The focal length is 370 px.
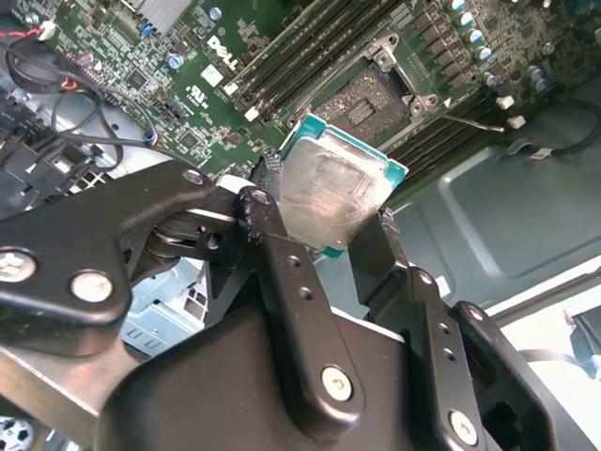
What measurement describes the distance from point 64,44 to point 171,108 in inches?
3.30

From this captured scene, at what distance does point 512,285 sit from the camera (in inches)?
8.50

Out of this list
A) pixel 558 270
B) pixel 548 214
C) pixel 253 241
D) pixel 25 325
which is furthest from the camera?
pixel 548 214

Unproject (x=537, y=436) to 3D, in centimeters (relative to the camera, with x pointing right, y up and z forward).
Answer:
(5.3, -4.7, 8.1)

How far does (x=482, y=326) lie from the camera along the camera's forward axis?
0.11 m

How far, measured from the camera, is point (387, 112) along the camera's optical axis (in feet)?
0.95

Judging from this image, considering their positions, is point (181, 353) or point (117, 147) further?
point (117, 147)

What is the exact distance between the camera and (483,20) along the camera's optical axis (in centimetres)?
25.3

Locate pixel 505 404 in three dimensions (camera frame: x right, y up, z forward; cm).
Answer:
(5.2, -4.5, 9.2)

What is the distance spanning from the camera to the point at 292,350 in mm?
65

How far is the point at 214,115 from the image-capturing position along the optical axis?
0.30m

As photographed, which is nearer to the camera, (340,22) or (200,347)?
(200,347)

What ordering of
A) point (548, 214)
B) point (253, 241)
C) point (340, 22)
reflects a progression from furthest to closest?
1. point (340, 22)
2. point (548, 214)
3. point (253, 241)

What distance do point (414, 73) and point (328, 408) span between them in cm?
27.1

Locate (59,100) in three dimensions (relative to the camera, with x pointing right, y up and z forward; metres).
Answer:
(-0.183, 0.095, 0.282)

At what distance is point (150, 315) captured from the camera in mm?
313

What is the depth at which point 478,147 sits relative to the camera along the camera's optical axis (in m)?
0.31

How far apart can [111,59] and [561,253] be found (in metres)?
0.33

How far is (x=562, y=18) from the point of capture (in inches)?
9.92

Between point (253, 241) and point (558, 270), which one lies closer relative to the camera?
point (253, 241)

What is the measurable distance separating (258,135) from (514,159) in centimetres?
20.1

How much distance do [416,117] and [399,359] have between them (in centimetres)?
24.6

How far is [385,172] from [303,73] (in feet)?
0.54
